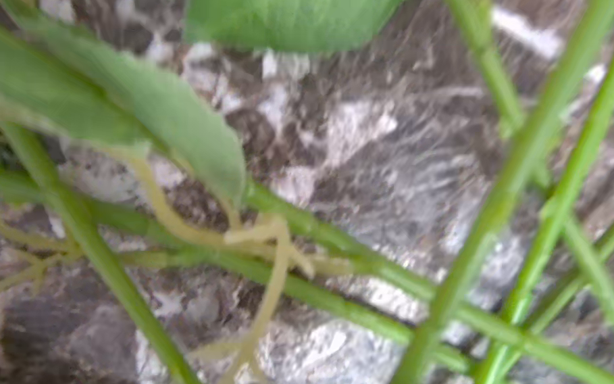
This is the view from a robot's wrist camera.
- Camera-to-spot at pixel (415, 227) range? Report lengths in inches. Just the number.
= 4.9
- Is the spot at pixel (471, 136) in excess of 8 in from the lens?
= no
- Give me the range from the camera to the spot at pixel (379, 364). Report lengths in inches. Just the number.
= 5.2
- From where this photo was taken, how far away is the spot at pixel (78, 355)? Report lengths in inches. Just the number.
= 4.9
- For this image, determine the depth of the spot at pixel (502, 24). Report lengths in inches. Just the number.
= 4.5
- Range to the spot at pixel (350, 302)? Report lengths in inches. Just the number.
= 5.0
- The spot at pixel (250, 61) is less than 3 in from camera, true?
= no
